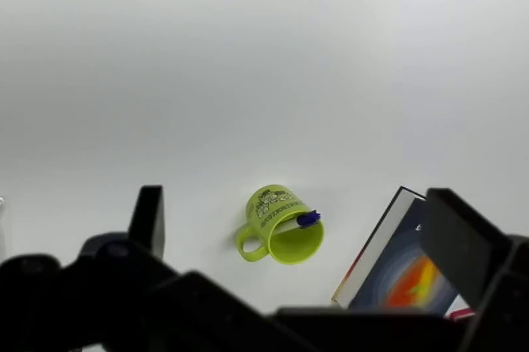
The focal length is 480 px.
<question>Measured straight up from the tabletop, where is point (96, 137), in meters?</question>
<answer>About 0.000 m</answer>
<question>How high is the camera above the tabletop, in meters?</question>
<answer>About 0.632 m</answer>
